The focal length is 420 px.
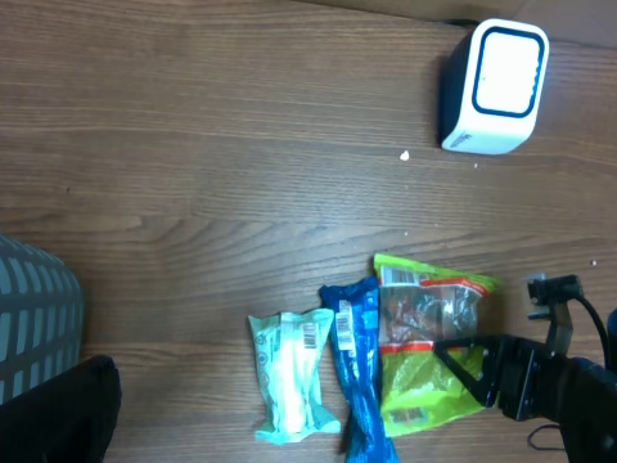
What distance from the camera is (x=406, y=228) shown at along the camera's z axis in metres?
0.46

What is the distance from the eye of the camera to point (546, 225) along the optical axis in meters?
0.49

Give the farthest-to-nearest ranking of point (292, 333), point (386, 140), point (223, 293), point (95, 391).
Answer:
1. point (386, 140)
2. point (223, 293)
3. point (292, 333)
4. point (95, 391)

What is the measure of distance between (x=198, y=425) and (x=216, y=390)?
36mm

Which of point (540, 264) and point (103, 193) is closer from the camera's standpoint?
point (103, 193)

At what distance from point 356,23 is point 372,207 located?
21.6cm

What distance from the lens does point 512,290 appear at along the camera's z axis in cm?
47.5

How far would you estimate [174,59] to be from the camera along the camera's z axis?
0.45m

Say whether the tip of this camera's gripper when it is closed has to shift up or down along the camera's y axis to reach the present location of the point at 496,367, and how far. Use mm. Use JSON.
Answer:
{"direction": "down", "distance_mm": 86}

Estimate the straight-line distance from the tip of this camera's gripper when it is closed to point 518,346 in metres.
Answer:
0.32

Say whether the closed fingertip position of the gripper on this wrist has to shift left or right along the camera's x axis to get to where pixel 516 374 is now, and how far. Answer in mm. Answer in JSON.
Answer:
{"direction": "right", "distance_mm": 175}

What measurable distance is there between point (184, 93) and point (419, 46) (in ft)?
0.91

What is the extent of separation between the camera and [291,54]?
46.6 cm

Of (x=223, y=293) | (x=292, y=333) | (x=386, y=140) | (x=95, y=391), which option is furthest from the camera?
(x=386, y=140)

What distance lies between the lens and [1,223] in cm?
40.9

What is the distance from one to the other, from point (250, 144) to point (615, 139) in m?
0.47

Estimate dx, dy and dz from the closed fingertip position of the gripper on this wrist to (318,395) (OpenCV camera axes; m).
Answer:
(0.005, 0.128, 0.317)

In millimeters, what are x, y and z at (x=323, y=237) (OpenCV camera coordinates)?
(17, 6, 450)

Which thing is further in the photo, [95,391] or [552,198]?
[552,198]

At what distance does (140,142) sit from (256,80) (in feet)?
0.45

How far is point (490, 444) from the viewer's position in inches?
17.83

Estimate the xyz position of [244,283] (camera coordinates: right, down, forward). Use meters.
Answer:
(-0.065, 0.053, 0.434)

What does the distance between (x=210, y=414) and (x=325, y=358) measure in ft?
0.42

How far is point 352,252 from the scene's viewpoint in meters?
0.45

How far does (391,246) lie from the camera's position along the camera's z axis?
46.0 centimetres

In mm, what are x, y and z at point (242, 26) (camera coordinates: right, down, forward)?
(-72, -225, 462)

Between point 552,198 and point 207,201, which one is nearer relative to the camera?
point 207,201
